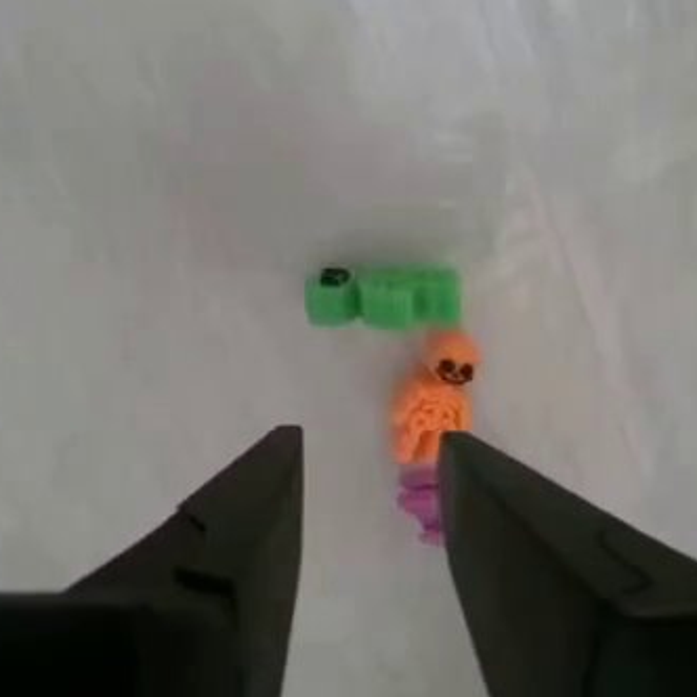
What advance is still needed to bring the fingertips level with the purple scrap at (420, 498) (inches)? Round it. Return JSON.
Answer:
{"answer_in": 2}
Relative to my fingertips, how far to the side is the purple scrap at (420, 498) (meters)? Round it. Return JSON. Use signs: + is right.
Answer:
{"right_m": 0.02}
